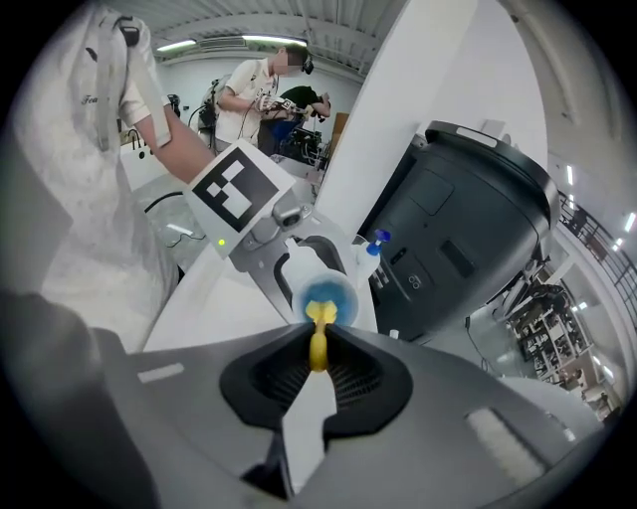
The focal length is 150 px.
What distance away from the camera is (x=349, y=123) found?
421mm

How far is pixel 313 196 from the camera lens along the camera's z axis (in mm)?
915

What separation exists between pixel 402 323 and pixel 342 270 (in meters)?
0.491

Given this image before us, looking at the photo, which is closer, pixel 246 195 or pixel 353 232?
pixel 246 195

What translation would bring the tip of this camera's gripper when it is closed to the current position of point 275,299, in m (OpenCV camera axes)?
(-0.043, 0.001, 0.046)

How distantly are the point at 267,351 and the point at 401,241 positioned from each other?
1.860 ft

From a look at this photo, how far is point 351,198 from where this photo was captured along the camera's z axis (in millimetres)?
615

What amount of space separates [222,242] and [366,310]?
0.358 m

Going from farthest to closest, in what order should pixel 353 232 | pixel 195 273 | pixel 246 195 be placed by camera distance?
pixel 353 232 → pixel 195 273 → pixel 246 195

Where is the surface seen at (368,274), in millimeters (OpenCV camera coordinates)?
(107, 59, 333)

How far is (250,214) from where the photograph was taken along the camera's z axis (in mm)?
114

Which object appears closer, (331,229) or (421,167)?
(331,229)

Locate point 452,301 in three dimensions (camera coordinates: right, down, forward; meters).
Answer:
(0.386, 0.156, 0.348)

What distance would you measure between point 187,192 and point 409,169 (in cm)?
76.2

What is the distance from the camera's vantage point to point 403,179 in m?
0.589

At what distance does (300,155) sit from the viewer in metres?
1.466

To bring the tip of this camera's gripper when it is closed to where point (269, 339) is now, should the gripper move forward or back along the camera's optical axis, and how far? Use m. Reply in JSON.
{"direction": "back", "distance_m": 0.033}

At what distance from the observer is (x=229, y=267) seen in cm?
33.0

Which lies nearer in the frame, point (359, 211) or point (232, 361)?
point (232, 361)

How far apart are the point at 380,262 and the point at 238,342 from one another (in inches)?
24.23

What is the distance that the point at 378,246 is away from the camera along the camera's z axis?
32.3 cm

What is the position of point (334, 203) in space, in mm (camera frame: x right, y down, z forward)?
(56, -200, 633)

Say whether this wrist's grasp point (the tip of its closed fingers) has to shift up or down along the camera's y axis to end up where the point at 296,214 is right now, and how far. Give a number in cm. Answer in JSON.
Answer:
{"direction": "up", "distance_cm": 8.4}

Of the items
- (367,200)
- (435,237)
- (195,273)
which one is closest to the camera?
(195,273)

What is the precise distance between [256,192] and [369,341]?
0.442ft

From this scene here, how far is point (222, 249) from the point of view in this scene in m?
0.109

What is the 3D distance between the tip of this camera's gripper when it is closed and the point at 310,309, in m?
0.016
